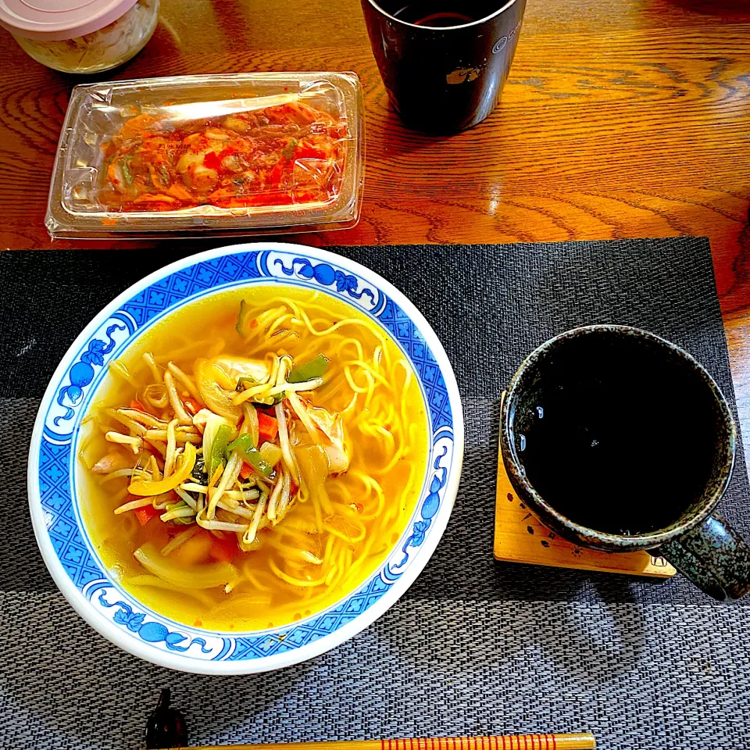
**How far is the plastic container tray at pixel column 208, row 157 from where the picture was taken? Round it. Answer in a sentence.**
Its depth is about 0.57 meters.

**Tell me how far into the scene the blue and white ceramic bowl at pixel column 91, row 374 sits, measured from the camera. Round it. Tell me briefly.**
Somewhere near 0.50 meters.

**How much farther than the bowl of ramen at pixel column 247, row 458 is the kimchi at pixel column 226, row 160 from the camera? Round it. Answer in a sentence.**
It's 0.09 meters deeper.

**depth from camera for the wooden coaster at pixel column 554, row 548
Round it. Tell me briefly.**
Looks like 0.49 meters.

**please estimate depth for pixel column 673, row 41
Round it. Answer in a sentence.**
I'd say 0.62 meters.

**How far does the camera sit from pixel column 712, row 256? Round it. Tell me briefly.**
Somewhere near 0.56 meters.

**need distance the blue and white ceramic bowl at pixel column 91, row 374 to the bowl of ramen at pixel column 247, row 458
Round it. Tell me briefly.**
approx 0.09 meters

